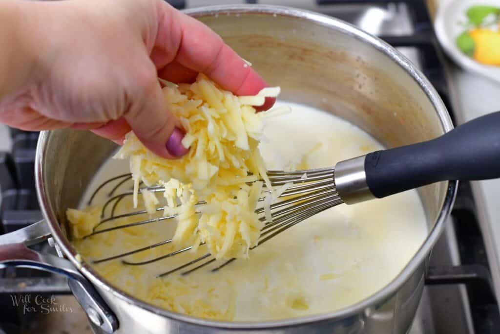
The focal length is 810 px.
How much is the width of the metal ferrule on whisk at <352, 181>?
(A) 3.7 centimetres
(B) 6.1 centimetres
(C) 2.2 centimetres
(C)
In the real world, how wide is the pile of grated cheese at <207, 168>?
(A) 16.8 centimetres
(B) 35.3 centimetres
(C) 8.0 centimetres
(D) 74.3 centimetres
(C)
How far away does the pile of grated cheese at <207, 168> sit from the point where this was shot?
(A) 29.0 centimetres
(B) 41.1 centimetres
(B)
